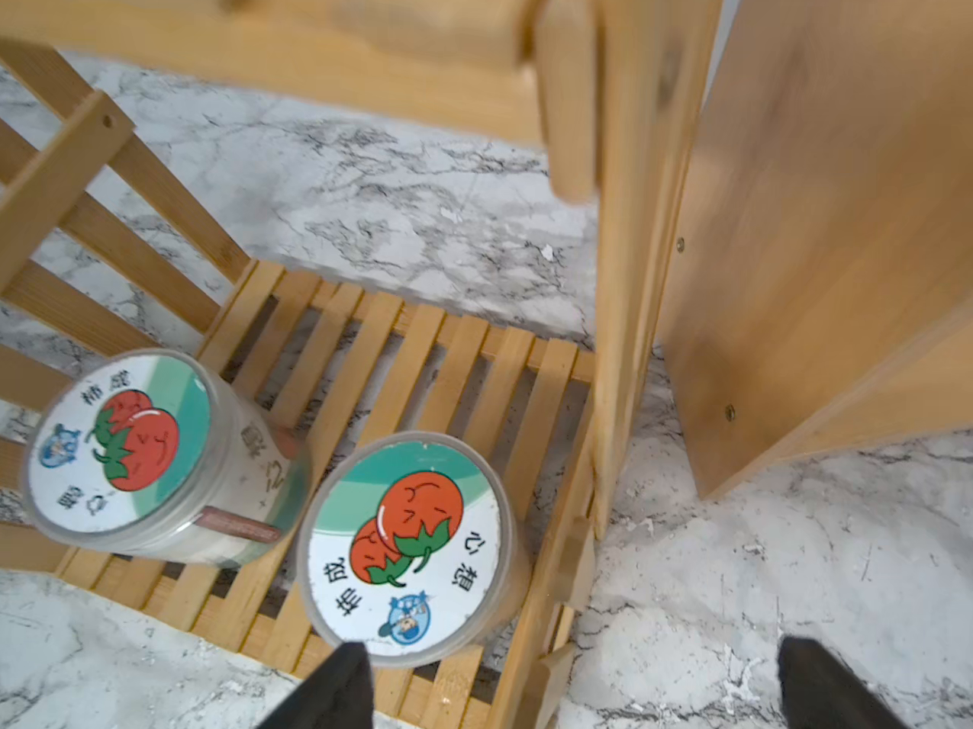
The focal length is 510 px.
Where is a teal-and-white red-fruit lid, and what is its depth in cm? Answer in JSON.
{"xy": [404, 553], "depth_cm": 19.3}
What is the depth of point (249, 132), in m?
0.44
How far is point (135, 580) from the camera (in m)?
0.28
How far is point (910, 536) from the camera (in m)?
0.29
